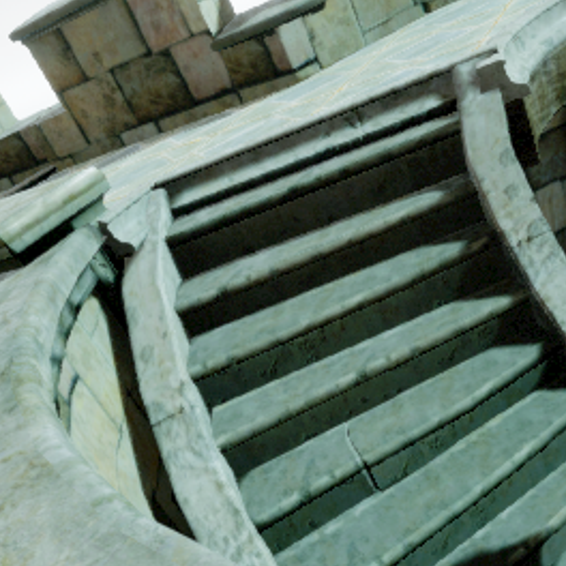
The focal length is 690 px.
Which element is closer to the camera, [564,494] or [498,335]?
[564,494]

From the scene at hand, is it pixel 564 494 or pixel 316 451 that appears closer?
pixel 564 494

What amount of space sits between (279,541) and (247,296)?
152 centimetres

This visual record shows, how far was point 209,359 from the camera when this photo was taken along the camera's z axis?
13.5 ft

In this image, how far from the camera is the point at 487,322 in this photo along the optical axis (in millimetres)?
3867

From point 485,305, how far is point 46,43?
244 inches

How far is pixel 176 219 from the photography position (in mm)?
4997

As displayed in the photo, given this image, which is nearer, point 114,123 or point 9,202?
point 9,202

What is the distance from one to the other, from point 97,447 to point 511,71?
10.8 feet

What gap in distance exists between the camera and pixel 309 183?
14.5 ft

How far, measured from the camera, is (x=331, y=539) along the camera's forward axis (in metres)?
3.51

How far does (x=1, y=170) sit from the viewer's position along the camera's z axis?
9498mm

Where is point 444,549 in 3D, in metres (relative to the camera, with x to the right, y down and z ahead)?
(0.86, 1.41, 3.39)

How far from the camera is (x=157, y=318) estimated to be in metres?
4.28

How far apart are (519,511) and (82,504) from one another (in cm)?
265

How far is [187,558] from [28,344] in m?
1.88

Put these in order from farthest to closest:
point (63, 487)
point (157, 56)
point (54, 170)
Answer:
point (54, 170) → point (157, 56) → point (63, 487)

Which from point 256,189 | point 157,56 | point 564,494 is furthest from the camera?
point 157,56

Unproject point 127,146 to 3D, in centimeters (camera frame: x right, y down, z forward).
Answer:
(-170, -148, 837)

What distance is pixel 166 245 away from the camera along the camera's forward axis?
4.69 meters

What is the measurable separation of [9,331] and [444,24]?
5.03 m

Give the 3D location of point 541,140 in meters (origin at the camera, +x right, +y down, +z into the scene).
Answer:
(3.18, -1.71, 8.30)

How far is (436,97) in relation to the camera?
439cm
